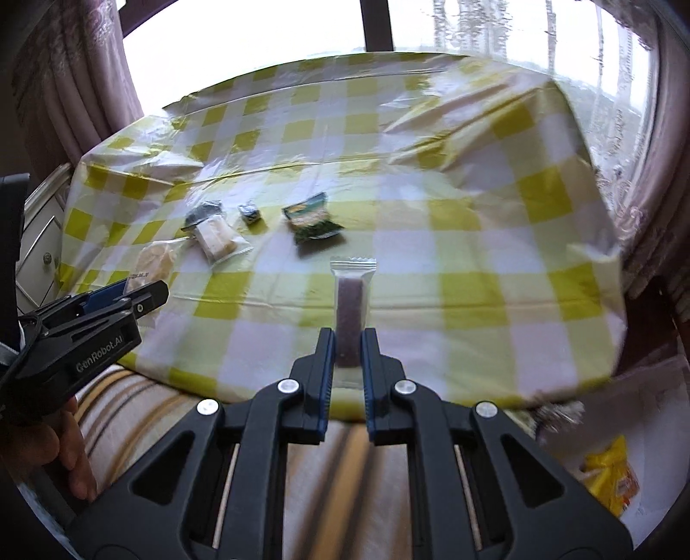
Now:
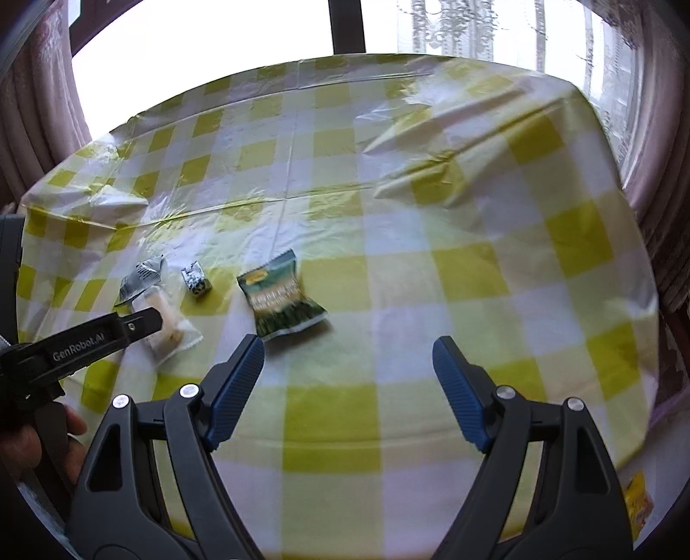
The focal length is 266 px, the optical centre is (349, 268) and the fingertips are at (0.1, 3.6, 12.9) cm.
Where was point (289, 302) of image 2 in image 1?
[319, 220]
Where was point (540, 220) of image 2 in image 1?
[512, 180]
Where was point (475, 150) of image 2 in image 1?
[466, 130]
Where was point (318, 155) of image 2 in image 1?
[348, 133]
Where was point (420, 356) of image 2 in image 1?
[409, 261]
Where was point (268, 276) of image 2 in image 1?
[305, 207]
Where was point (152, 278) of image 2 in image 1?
[214, 210]
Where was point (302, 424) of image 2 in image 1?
[318, 295]
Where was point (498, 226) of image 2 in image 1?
[480, 184]
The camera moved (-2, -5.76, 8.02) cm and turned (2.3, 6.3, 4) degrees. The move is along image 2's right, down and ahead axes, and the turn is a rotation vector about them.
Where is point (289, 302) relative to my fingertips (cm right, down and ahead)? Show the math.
Same point in image 1: (319, 220)
Lens distortion: small
Corrected for the turn = (319, 220) rotated by (-2.3, -6.3, -4) degrees = (286, 233)
Disparity in y = 233 − 302 = -69 px
Pixels from centre = 233 − 268 = -35 px
Depth = (focal length × move down − pixels from centre × move ahead) / disparity = (266 × (-5.76) − (-35) × 8.02) / (-69) = (-1532.16 − (-280.7)) / (-69) = -1251.46 / (-69) = 18.1 cm
Right of the camera = (x − centre x) × depth / focal length = (289 − 349) × 18.1 / 266 = -4.1 cm
Down from the camera = (y − centre y) × depth / focal length = (302 − 268) × 18.1 / 266 = 2.3 cm
Offset = (right, down, depth) − fingertips = (-4.1, 2.3, 18.1) − (0.1, 3.6, 12.9) = (-4.2, -1.3, 5.2) cm
Between the fingers? no
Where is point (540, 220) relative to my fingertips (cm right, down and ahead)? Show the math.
Same point in image 1: (512, 180)
Lens distortion: too large to triangulate
Depth ≈ 18.8 cm
Right of the camera ≈ 16.9 cm
Down from the camera ≈ -4.3 cm
Offset = (right, down, depth) − fingertips = (16.9, -4.3, 18.8) − (0.1, 3.6, 12.9) = (16.8, -7.9, 5.9) cm
Between the fingers? no
